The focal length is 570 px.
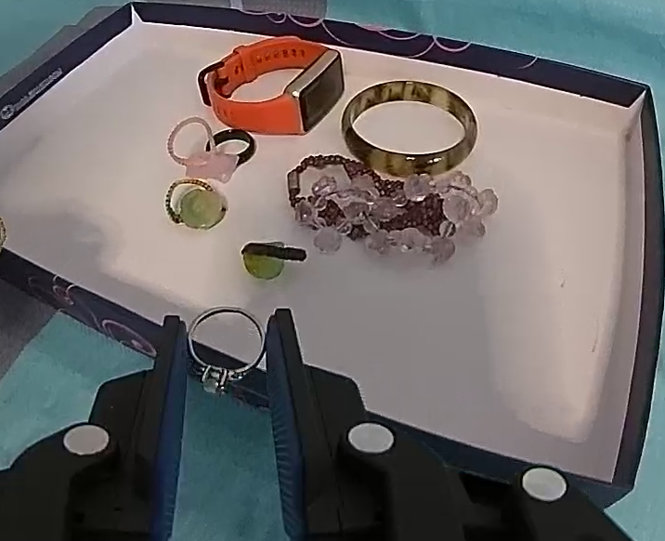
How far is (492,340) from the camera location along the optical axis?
186mm

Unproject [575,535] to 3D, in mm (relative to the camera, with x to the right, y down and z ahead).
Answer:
(34, 36, 66)

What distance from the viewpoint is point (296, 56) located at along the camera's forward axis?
282mm

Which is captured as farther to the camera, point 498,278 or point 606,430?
point 498,278

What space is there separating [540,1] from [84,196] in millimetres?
267

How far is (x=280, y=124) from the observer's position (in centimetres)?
24.6

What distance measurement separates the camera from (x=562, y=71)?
0.24 meters

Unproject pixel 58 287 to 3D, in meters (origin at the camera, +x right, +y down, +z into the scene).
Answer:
(-0.090, 0.008, 0.174)

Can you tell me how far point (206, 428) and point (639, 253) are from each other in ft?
0.53

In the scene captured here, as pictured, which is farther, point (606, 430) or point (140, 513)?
point (606, 430)

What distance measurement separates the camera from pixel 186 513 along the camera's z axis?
153 millimetres

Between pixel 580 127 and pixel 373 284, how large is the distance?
0.14 meters

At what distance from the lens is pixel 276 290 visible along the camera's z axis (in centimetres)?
20.1

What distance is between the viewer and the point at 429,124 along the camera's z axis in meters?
0.26

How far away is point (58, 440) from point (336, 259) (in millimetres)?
144

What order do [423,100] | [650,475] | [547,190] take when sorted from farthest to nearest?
[423,100], [547,190], [650,475]

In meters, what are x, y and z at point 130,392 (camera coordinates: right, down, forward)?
(-0.034, 0.022, 0.092)

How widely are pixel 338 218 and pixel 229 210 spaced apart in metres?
0.05

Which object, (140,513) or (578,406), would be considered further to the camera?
(578,406)

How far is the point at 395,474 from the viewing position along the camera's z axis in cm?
7.7

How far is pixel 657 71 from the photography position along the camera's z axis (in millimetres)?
281

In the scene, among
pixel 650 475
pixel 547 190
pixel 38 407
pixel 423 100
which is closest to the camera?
pixel 650 475

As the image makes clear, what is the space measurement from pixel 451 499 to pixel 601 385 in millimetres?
123
